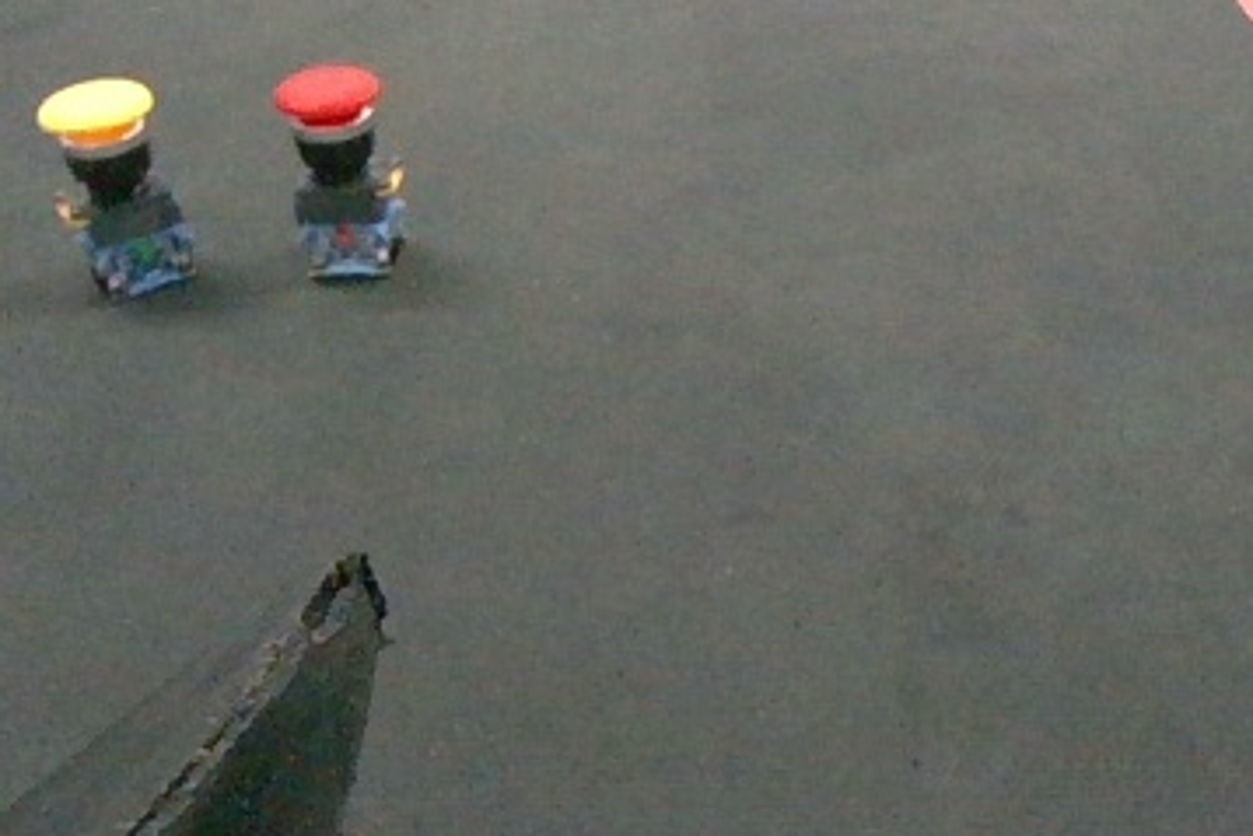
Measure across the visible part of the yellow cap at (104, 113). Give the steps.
Real size: about 4.1 cm
Endpoints: (36, 113), (148, 113)
Size in pixels = 148 - 36 = 112 px
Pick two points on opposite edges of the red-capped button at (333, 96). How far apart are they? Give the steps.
Real size: about 3.9 cm
Endpoints: (274, 96), (379, 96)
Size in pixels = 379 - 274 = 105 px
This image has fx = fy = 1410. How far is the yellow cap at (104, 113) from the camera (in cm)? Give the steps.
Depth = focal length * real size / size in pixels = 1410 * 4.1 / 112 = 51.6 cm
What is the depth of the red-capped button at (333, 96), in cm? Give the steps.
Depth = focal length * real size / size in pixels = 1410 * 3.9 / 105 = 52.4 cm
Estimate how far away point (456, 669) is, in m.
0.384
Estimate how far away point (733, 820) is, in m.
0.346
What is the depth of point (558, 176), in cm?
64.1
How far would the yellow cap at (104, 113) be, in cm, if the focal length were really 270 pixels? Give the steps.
Depth = focal length * real size / size in pixels = 270 * 4.1 / 112 = 9.9 cm
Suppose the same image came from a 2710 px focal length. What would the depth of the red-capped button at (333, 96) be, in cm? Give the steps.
Depth = focal length * real size / size in pixels = 2710 * 3.9 / 105 = 100.7 cm
